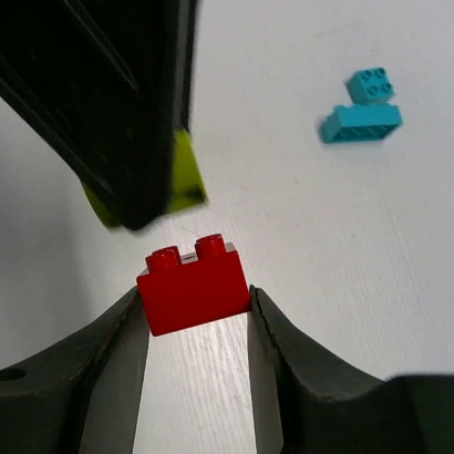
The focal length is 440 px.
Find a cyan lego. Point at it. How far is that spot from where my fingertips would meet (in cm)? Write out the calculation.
Where the fingertips would meet: pixel (198, 298), depth: about 14.9 cm
Cyan lego: pixel (358, 122), depth: about 37.6 cm
Ahead = object depth - fingertip depth = 37.6 - 14.9 = 22.7 cm
Right of the fingertips: about 12.9 cm
Down from the fingertips: about -12.8 cm
Straight-line distance = sqrt(ahead^2 + right^2 + down^2) = sqrt(22.7^2 + 12.9^2 + (-12.8)^2) = 29.1 cm
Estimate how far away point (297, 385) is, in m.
0.070
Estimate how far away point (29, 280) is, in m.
0.314
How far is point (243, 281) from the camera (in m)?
0.129
